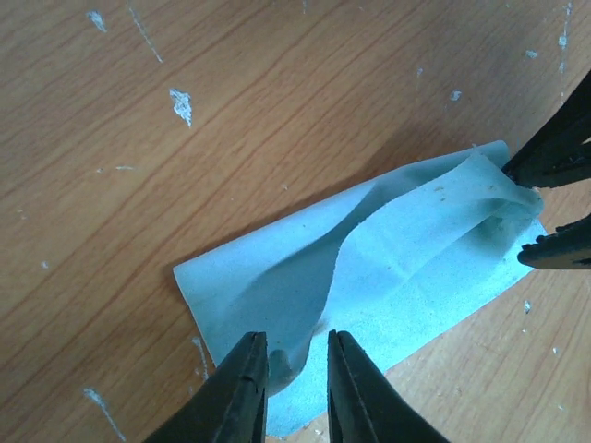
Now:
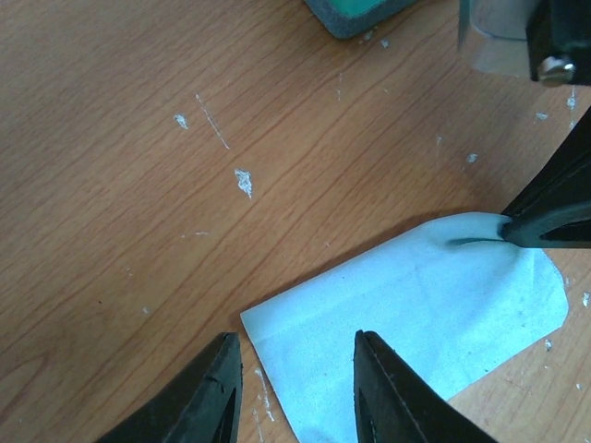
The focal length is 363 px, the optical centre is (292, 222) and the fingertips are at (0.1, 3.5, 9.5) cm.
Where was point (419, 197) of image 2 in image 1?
[395, 137]
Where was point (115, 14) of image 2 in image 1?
out of view
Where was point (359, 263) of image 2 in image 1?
[323, 209]
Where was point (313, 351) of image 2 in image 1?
[264, 314]
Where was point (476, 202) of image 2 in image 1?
[458, 146]
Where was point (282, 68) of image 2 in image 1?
out of view
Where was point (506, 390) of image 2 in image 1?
[482, 357]
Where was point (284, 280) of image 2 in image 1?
[231, 229]
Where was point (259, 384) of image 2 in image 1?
[196, 356]
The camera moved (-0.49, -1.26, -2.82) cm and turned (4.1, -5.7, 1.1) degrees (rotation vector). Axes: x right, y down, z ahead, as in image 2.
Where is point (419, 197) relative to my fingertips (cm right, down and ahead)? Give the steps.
Same point in image 1: (395, 137)
Lens distortion: small
With the camera's turn undone = (395, 137) rotated by (-4.1, 5.7, -1.1) degrees = (432, 159)
Parallax in y = 159 - 197 = -38 px
Pixels from centre = 159 - 222 = -63 px
Depth = (focal length * move down - pixels from centre * move ahead) / parallax = (363 * (-1.26) - (-63) * (-2.82)) / (-38) = (-457.38 - 177.66) / (-38) = -635.04 / (-38) = 16.7 cm
Right of the camera = (x - centre x) * depth / focal length = (419 - 292) * 16.7 / 363 = 5.8 cm
Down from the camera = (y - centre y) * depth / focal length = (197 - 222) * 16.7 / 363 = -1.2 cm
From the fingertips = (right, down, depth) - fingertips = (5.8, -1.2, 16.7) - (0.1, 3.5, 9.5) = (5.7, -4.7, 7.2) cm
Between the fingers? no
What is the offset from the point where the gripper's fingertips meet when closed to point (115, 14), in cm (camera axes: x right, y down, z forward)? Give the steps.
Same point in image 1: out of view, so can't triangulate
Depth ~ 16.2 cm
Right of the camera ~ -8.0 cm
Down from the camera ~ -9.5 cm
From the fingertips = (right, down, depth) - fingertips = (-8.0, -9.5, 16.2) - (0.1, 3.5, 9.5) = (-8.1, -13.0, 6.7) cm
Between the fingers? no
